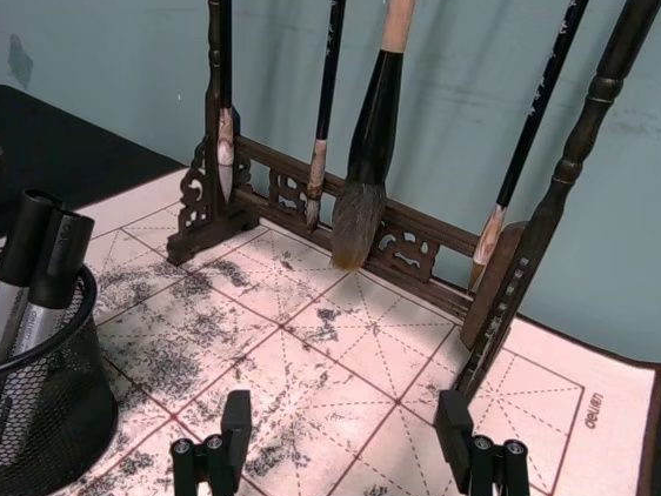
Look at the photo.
more distant: the spot at x=634, y=444 or the spot at x=52, y=94	The spot at x=52, y=94.
more distant: the spot at x=51, y=374 or the spot at x=134, y=32	The spot at x=134, y=32.
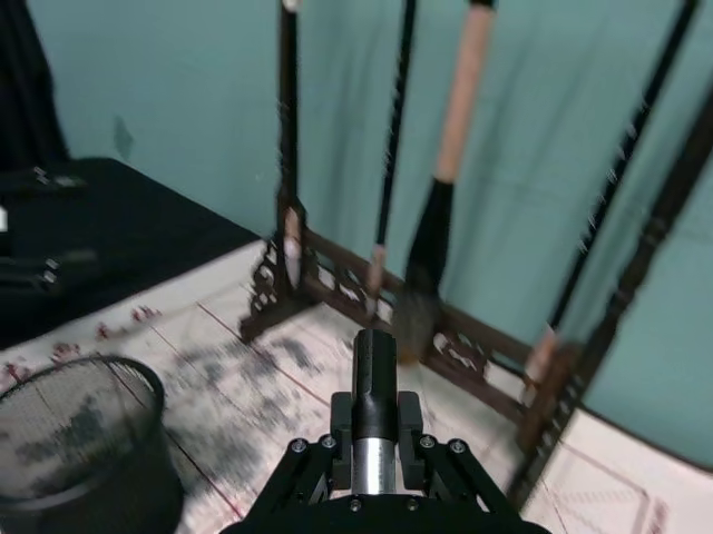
more distant: the spot at x=172, y=427 or the spot at x=524, y=259	The spot at x=524, y=259.
more distant: the spot at x=709, y=289 or the spot at x=223, y=83	The spot at x=223, y=83.
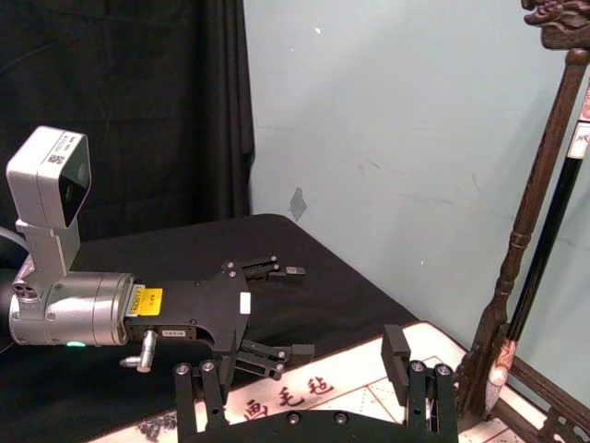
more distant: the spot at x=57, y=132 or the spot at x=186, y=350	The spot at x=186, y=350.
more distant: the spot at x=326, y=196 or the spot at x=32, y=200	The spot at x=326, y=196.
